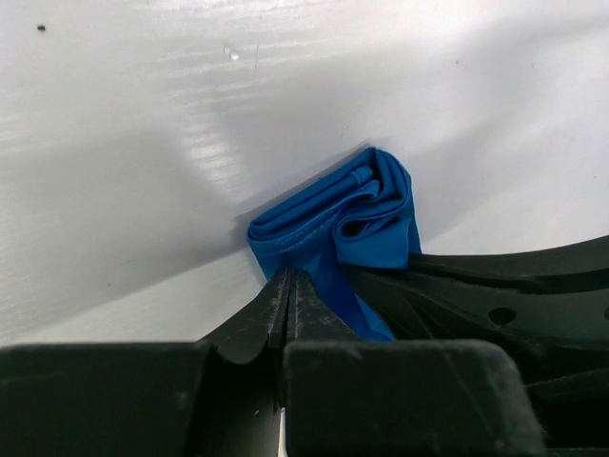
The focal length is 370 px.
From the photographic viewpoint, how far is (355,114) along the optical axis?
0.514ft

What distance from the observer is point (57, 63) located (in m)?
0.098

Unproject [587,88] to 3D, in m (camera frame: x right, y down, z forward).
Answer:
(0.185, -0.096, 0.243)

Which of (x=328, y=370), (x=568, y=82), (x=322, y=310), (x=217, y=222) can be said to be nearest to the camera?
(x=328, y=370)

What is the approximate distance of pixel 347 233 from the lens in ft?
0.542

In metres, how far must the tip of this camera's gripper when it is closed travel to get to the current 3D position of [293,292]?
0.037

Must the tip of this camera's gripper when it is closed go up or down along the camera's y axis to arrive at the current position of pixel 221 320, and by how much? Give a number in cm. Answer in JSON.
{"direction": "down", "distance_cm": 2.4}

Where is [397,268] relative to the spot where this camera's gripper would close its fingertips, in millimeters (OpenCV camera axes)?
(46, -1, 15)

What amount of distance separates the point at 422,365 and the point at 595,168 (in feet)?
1.211

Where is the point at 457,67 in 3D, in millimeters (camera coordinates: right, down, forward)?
(71, -79, 174)

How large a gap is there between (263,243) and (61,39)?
90 mm

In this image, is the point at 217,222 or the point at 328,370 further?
the point at 217,222

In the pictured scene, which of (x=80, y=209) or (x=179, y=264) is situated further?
(x=179, y=264)

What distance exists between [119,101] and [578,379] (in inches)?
6.23

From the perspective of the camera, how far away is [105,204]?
12.2 centimetres

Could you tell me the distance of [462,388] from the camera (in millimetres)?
31

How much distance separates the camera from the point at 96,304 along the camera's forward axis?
13.7 centimetres

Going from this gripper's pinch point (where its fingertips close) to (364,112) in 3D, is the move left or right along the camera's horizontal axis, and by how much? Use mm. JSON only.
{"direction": "right", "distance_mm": 31}

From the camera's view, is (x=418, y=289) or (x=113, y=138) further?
(x=418, y=289)

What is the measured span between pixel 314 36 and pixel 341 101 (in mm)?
27

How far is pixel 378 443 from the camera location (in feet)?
0.093

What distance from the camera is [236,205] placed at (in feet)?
0.486

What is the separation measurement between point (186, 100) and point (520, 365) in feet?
0.461

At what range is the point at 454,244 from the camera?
249 mm

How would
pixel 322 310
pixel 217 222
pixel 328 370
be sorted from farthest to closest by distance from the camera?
pixel 217 222, pixel 322 310, pixel 328 370

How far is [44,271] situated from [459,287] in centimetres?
14.8

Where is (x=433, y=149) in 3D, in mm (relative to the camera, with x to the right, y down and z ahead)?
(65, -44, 193)
